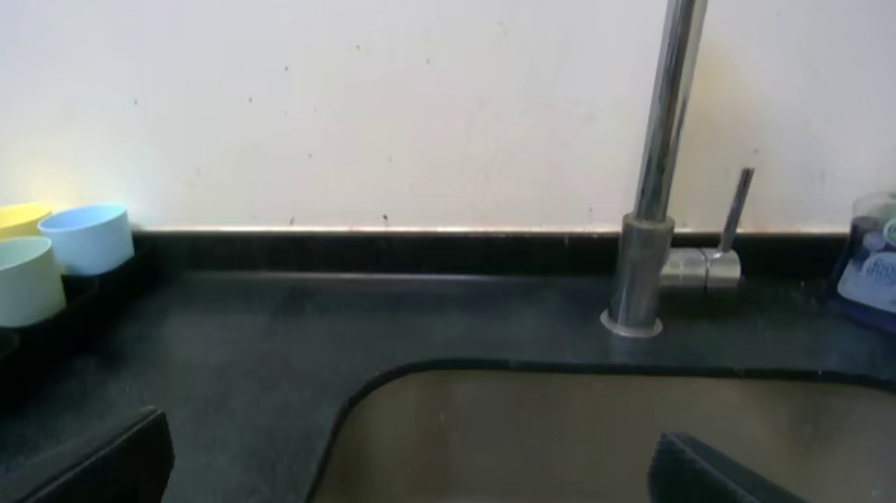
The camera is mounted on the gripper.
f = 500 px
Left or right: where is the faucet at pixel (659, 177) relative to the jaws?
My answer: right.
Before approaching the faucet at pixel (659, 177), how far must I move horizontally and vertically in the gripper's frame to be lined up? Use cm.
Shift 17.7 cm right and 3.3 cm down.
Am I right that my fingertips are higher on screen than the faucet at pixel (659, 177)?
No.
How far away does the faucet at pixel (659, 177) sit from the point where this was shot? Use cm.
About 36.1 cm from the camera.
